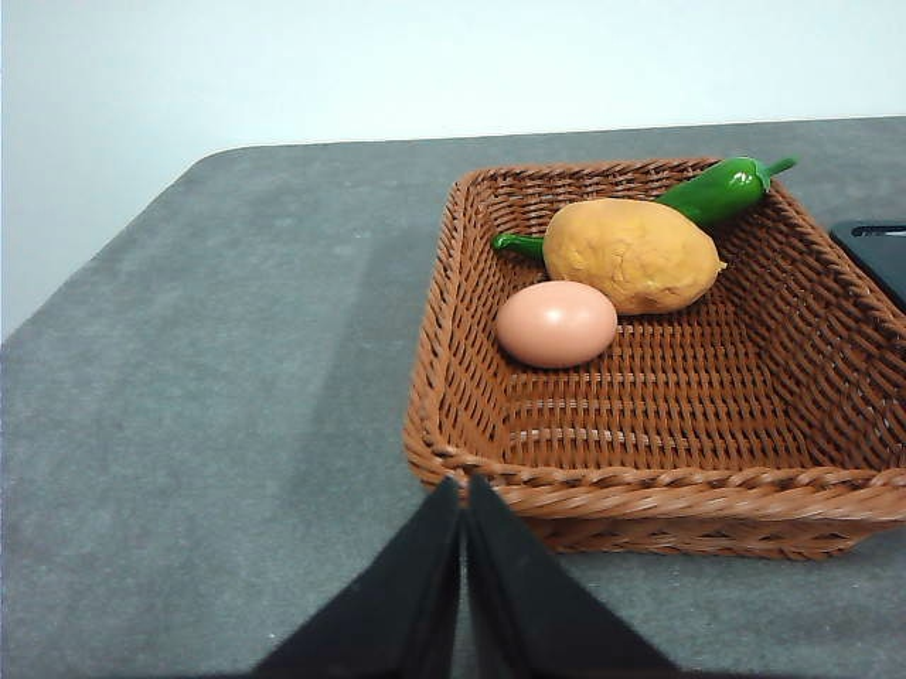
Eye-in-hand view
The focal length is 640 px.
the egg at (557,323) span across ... 59 millimetres
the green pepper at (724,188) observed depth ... 367 millimetres
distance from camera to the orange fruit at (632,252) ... 326 millimetres
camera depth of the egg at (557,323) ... 303 millimetres
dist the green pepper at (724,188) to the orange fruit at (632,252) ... 85 millimetres
